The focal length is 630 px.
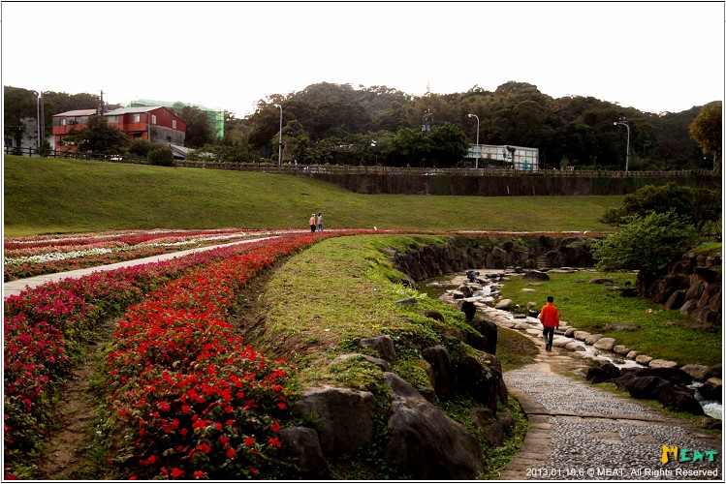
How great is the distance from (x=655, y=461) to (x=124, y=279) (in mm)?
12305

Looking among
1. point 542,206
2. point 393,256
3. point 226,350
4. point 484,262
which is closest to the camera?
point 226,350

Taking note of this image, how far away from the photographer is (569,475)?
33.8 ft

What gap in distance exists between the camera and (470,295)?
3259 cm

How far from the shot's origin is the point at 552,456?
432 inches

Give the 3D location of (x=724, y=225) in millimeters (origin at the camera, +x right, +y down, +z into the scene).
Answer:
(6363, -299, 11141)

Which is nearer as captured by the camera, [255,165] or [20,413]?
[20,413]

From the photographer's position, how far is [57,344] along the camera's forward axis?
10.5 metres

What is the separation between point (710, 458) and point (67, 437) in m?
10.6

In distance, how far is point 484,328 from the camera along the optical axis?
690 inches

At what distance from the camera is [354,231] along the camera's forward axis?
44781 millimetres

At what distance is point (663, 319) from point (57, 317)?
21.7 meters

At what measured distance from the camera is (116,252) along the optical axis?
79.1 ft

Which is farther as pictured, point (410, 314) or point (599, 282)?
point (599, 282)

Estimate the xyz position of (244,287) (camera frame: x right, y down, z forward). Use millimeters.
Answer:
(-3421, 1304, 18312)

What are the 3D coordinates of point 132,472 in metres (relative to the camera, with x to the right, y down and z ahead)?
(-2.66, 2.66, 7.29)

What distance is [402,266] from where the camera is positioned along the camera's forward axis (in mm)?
35219

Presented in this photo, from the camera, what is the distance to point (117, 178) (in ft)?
187

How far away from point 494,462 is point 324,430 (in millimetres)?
3519

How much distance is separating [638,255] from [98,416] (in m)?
27.9

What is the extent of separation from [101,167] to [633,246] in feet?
157

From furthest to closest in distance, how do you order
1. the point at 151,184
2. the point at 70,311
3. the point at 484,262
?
the point at 151,184
the point at 484,262
the point at 70,311

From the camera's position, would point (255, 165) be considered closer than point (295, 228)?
No
